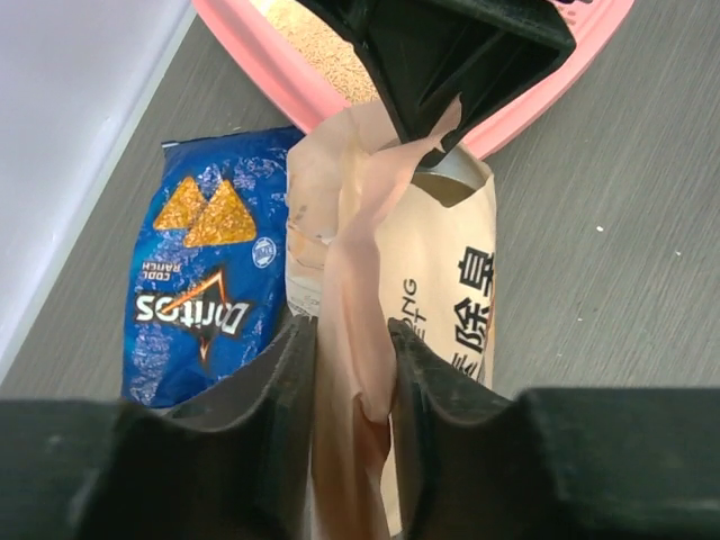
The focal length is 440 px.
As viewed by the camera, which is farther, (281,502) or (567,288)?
(567,288)

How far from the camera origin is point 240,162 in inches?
16.87

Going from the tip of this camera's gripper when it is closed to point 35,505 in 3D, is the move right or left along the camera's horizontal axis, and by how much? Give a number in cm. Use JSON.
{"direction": "left", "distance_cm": 1.9}

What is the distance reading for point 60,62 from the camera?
0.458 metres

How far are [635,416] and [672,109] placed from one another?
1.482ft

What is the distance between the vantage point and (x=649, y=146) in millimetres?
379

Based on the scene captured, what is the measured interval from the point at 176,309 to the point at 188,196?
0.114m

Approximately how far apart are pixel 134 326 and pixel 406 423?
1.414 feet

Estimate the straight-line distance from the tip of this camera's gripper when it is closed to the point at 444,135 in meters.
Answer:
0.084

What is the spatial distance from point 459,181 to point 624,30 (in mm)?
329

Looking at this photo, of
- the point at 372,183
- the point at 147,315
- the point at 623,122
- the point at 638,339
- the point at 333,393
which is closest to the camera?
the point at 333,393

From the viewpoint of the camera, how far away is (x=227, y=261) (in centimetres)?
43.7

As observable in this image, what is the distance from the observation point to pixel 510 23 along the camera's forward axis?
0.119 m

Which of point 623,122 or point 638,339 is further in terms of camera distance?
point 623,122

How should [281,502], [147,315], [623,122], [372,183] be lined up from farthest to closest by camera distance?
[147,315], [623,122], [372,183], [281,502]

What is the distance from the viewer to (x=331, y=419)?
12.3 centimetres

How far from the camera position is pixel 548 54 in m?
0.132

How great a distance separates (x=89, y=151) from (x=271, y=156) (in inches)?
10.45

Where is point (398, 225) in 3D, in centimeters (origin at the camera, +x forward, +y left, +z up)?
(18.9, -1.6, 2.0)

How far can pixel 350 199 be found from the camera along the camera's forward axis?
173mm

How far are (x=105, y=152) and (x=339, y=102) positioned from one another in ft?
1.180

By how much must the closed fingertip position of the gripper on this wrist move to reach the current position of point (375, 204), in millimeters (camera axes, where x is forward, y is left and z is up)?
(5, -8, 42)

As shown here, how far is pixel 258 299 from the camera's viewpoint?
0.408m

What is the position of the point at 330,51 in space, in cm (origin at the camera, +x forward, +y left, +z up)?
(46.6, 3.3, 23.5)

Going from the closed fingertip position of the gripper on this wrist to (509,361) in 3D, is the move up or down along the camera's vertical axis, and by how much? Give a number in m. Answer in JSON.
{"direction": "down", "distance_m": 0.059}

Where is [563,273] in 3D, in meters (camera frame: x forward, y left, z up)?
(0.382, -0.175, -0.001)

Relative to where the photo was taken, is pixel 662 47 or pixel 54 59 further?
pixel 54 59
